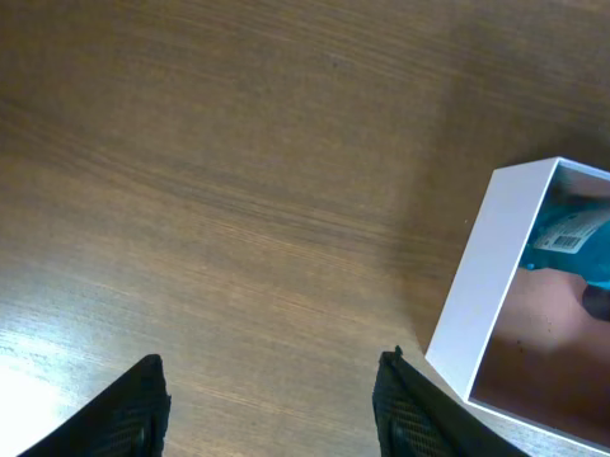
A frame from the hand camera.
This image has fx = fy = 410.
Prompt: From fingertips to the mouthwash bottle at (608, 240), what's the distance?
a) 0.52 metres
b) 0.96 metres
c) 0.28 metres
d) 0.15 metres
Response: c)

